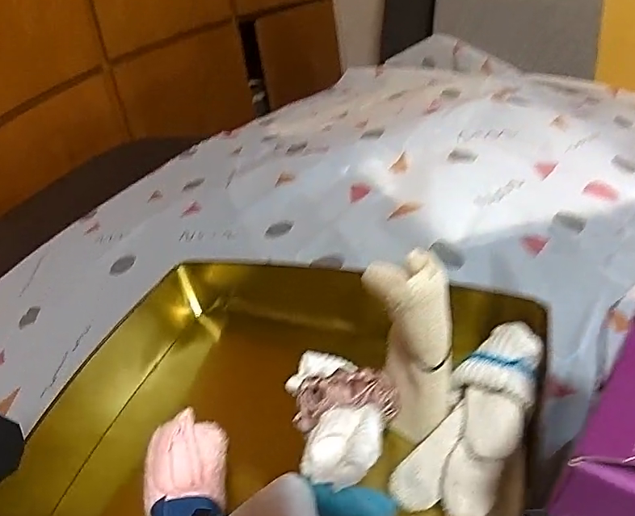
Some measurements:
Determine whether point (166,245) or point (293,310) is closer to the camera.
point (293,310)
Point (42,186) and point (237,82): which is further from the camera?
point (237,82)
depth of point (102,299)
roughly 47.2cm
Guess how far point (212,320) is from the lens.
roughly 39.5cm
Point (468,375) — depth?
roughly 24.5cm
